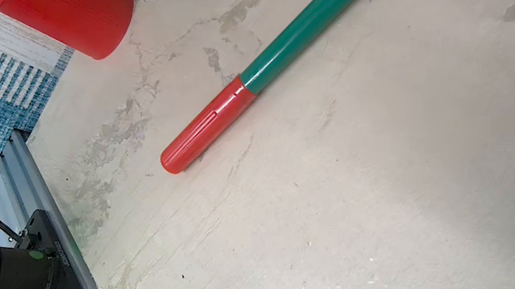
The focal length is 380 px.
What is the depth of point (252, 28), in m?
0.384
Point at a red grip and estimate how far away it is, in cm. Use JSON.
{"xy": [235, 98], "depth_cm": 33.5}
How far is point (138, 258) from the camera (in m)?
0.378
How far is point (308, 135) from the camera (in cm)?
30.6
